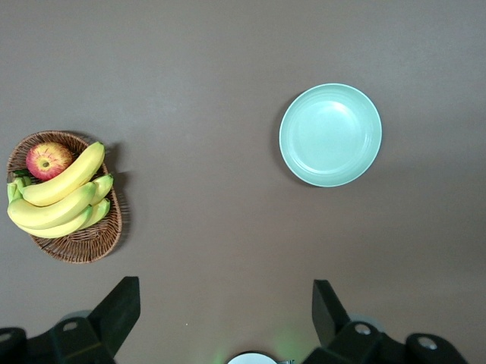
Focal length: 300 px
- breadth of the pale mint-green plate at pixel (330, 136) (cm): 20.2
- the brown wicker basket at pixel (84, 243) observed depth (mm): 631
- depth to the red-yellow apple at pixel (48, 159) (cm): 53.8
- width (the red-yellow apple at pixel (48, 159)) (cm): 7.7
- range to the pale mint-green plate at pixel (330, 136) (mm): 588
